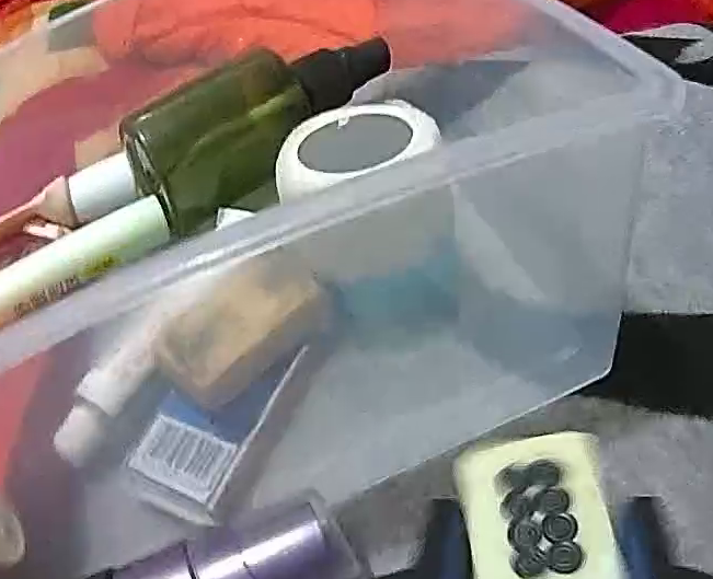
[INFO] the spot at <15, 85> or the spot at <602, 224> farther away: the spot at <15, 85>
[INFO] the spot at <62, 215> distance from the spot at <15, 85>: 2 inches
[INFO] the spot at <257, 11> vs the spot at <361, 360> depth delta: 4 inches
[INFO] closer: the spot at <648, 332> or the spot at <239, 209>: the spot at <648, 332>
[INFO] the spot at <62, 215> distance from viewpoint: 8 inches
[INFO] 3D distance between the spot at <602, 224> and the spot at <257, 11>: 6 inches
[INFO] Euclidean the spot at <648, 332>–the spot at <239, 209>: 5 inches
